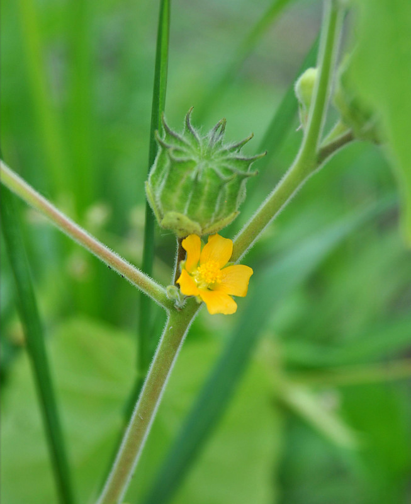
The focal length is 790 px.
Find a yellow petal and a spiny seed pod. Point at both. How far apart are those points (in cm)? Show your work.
Yellow petal: pixel (218, 302), depth ≈ 13.1 cm
Spiny seed pod: pixel (197, 179), depth ≈ 13.0 cm
Offset across the image ≈ 2.1 cm
Depth offset = 13.1 − 13.0 = 0.1 cm
Total distance = √(offset across the image² + depth offset²) = √(2.1² + 0.1²) = 2.1 cm
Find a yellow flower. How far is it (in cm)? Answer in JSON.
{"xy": [213, 273], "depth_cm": 13.7}
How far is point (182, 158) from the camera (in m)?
0.130
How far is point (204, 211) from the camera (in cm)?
13.2
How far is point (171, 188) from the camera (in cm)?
13.2
